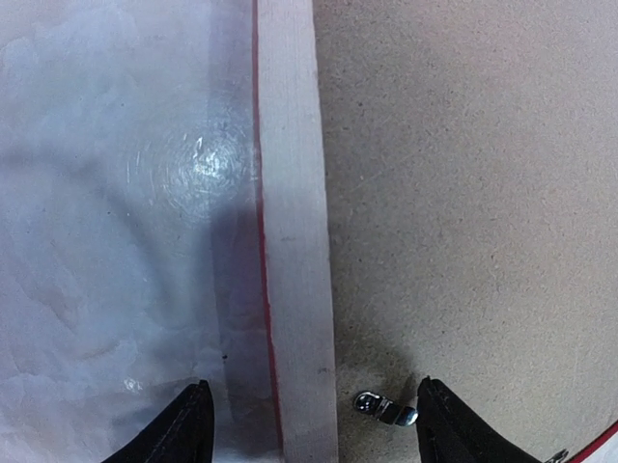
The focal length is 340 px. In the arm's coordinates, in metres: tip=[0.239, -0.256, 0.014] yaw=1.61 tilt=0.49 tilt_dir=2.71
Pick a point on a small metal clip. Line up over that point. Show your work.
Small metal clip: pixel (370, 404)
Spot straight below the gripper: (314, 400)
Gap right in the picture ≈ 0.020 m
Gap up in the picture ≈ -0.006 m
Picture right, in the arm's axes = (cos(yaw), sin(yaw)) = (cos(1.61), sin(1.61)) = (-0.039, 0.999)
Picture up, in the arm's axes = (-sin(yaw), cos(yaw)) = (-0.999, -0.039)
Move = gap right * picture right + gap up * picture up = 0.020 * (-0.039, 0.999) + (-0.006) * (-0.999, -0.039) = (0.005, 0.020) m
New position = tip + move = (0.239, -0.256) + (0.005, 0.020) = (0.244, -0.236) m
Length of the move = sqrt(0.005^2 + 0.020^2) = 0.021 m
Lined up before moving (within 0.02 m)? 0.021 >= 0.02, so no
